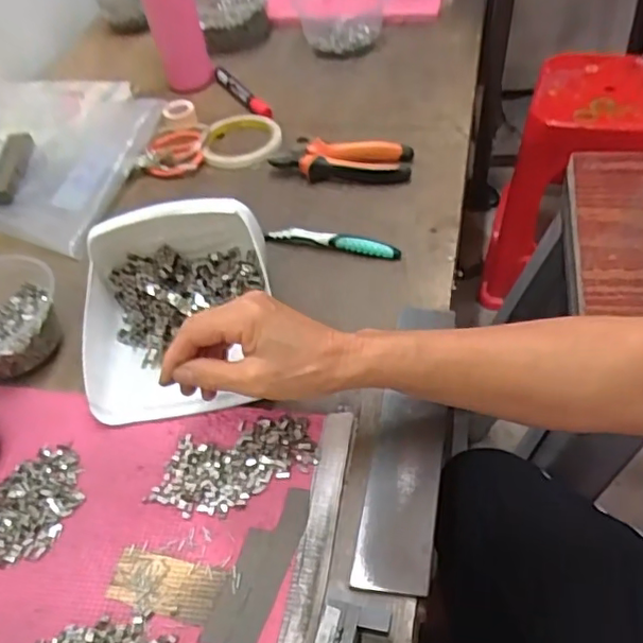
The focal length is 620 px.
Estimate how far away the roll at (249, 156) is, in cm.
73.2
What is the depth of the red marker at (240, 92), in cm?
78.7
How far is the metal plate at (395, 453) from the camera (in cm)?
46.1
